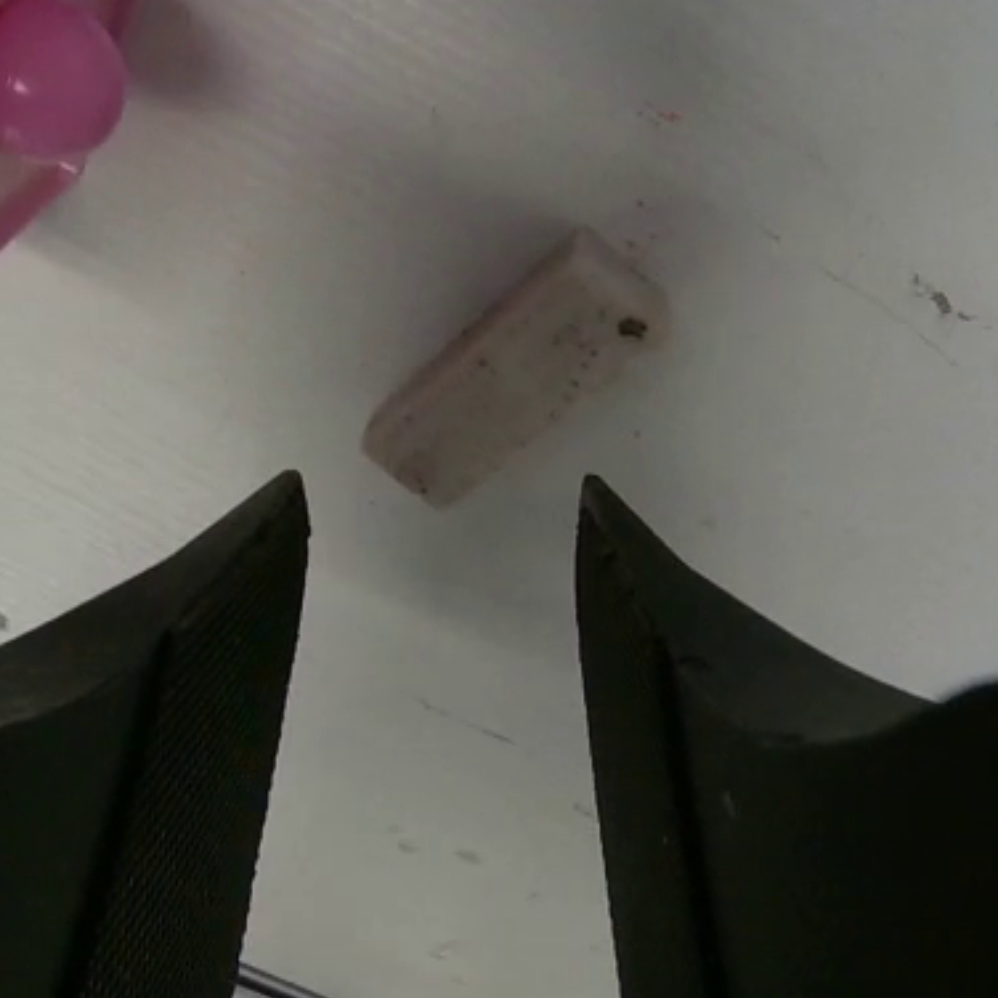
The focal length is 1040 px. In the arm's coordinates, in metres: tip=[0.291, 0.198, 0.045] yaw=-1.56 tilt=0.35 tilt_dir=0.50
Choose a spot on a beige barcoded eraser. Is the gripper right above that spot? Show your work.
Beige barcoded eraser: at (569, 327)
Where the gripper would land: (469, 407)
Offset right in the image ≈ 0.016 m
Offset up in the image ≈ 0.017 m
Image right, in the arm's axes = (cos(yaw), sin(yaw)) = (cos(-1.56), sin(-1.56)) = (0.011, -1.000)
Image up, in the arm's axes = (-sin(yaw), cos(yaw)) = (1.000, 0.011)
Move = offset right · image right + offset up · image up = 0.016 · (0.011, -1.000) + 0.017 · (1.000, 0.011) = (0.017, -0.016) m
Goal = tip + move = (0.291, 0.198) + (0.017, -0.016) = (0.308, 0.182) m
Length of the move = √(0.017² + (-0.016)²) = 0.023 m
Lined up (within 0.02 m)? 0.023 ≥ 0.02, so no
